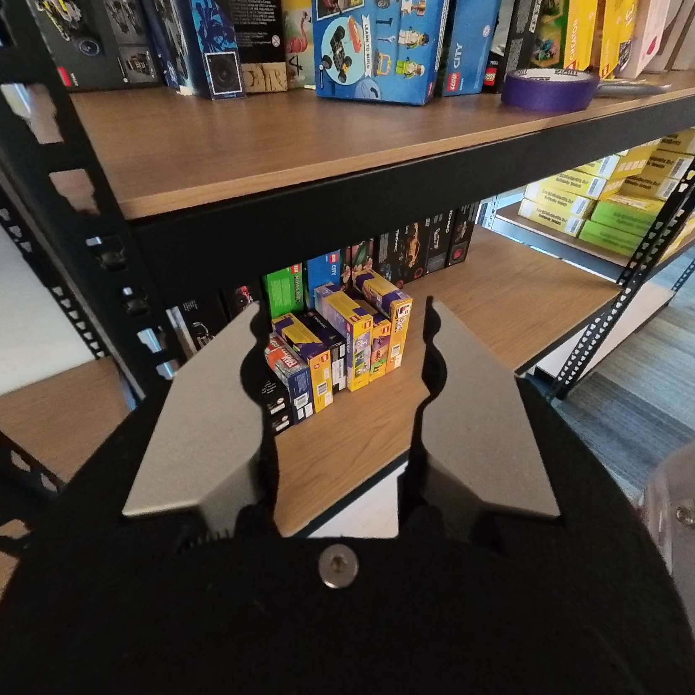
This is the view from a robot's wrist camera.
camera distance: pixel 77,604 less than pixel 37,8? Yes.
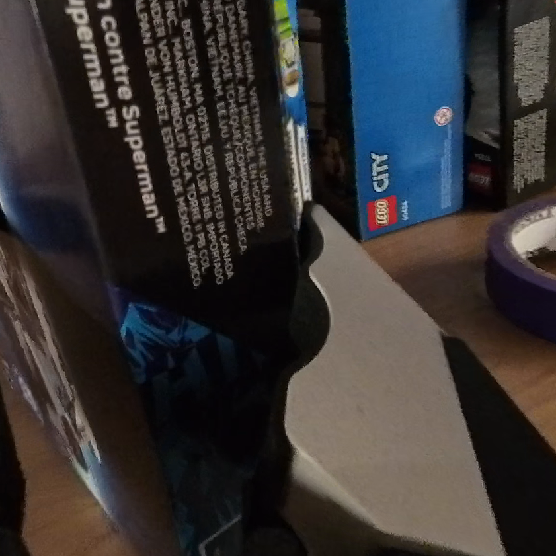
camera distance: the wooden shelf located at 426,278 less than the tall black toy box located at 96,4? No.
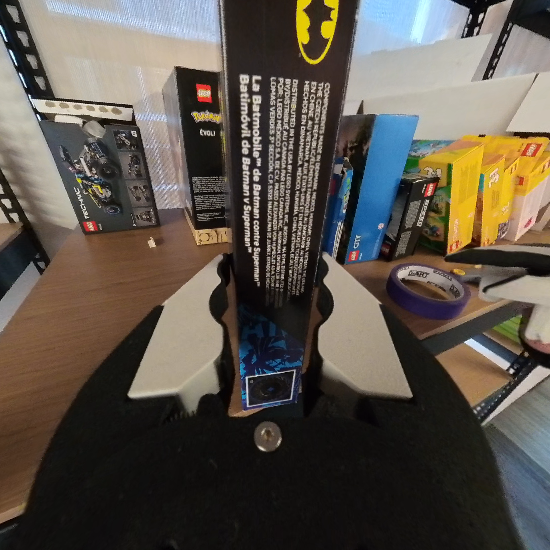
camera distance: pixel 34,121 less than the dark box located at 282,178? No.
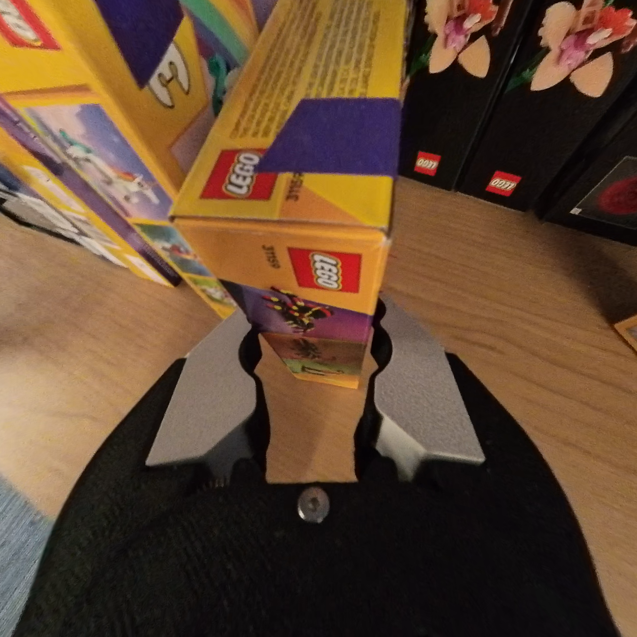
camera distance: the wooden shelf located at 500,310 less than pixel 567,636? No.
